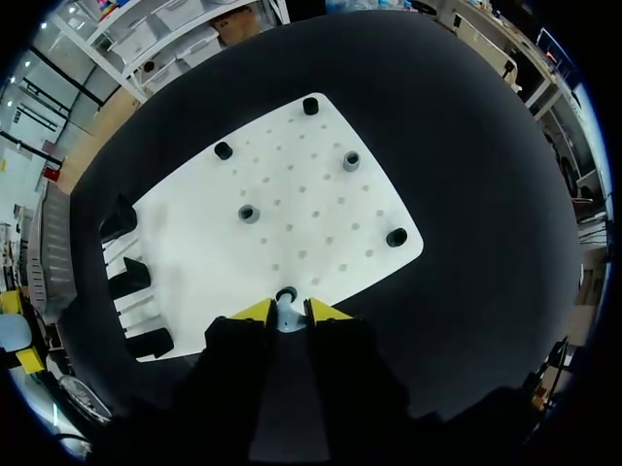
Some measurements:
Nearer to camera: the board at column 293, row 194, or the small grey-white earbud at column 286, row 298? the small grey-white earbud
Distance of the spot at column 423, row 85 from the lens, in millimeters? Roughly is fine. 152 mm
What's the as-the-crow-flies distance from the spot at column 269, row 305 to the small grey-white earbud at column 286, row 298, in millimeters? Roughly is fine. 16 mm
